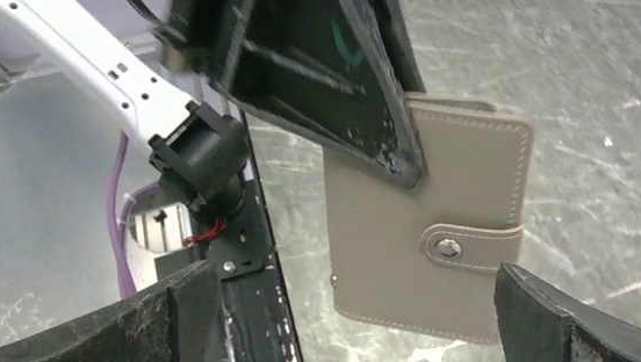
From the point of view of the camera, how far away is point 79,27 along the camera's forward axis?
453 mm

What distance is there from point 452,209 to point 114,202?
1.671ft

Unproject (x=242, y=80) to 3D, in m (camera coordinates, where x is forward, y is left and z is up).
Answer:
(0.194, 0.028, 0.037)

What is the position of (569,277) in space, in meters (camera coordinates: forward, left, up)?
(0.525, -0.276, -0.107)

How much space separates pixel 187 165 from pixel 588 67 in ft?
1.791

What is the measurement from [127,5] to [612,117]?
25.64 inches

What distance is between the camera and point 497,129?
0.559 ft

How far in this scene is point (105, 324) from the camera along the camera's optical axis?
0.326 feet

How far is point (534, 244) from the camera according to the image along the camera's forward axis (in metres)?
0.548

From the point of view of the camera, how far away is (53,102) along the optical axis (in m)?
0.699

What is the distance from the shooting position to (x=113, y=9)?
700 mm

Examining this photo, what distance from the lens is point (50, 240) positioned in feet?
1.964

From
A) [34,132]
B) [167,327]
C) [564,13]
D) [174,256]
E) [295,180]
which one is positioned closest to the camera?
[167,327]

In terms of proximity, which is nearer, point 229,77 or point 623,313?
point 229,77

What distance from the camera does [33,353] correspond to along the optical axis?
0.087 m

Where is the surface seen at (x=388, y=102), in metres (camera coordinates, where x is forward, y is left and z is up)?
(0.180, -0.025, 0.028)

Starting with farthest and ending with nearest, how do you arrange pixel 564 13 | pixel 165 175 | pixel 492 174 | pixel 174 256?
pixel 564 13, pixel 174 256, pixel 165 175, pixel 492 174

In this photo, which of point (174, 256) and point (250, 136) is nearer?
point (174, 256)

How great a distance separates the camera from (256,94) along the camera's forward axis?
199mm

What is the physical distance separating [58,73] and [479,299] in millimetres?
693

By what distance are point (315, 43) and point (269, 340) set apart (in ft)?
1.315

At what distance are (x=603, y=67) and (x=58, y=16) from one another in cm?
64.4

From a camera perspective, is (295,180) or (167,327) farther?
(295,180)
